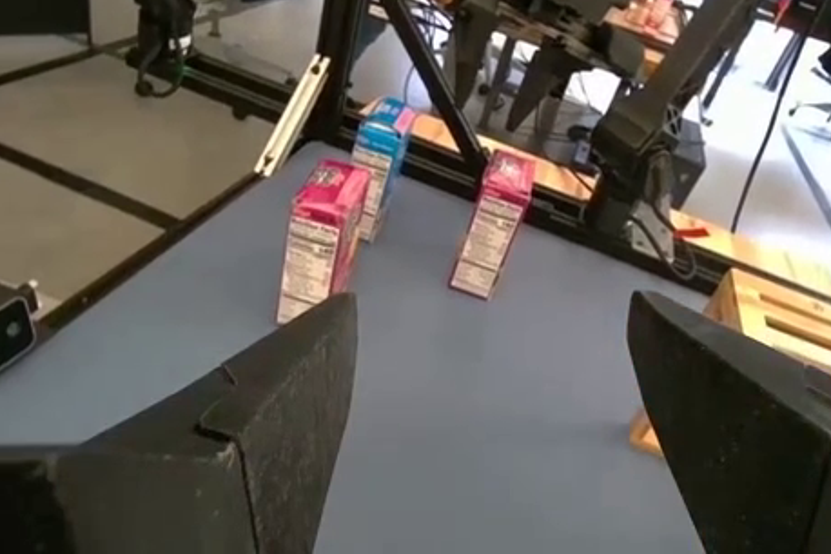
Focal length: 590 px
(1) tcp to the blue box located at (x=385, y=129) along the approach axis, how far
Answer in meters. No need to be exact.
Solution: The blue box located at (x=385, y=129): 0.42 meters.
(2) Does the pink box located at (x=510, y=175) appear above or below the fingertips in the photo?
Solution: The pink box located at (x=510, y=175) appears above the fingertips in the photo.
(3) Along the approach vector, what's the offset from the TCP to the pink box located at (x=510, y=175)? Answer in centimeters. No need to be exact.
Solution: Roughly 41 centimeters ahead of the tips.
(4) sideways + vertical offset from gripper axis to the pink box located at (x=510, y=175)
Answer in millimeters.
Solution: You'd move 40 millimeters to the right and 89 millimeters down.
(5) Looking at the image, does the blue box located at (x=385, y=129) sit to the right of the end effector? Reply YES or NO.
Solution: NO
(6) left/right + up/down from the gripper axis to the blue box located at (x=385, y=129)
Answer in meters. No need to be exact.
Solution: Aligning the claw with the blue box located at (x=385, y=129) in the gripper's own frame takes 0.07 meters to the left and 0.05 meters down.
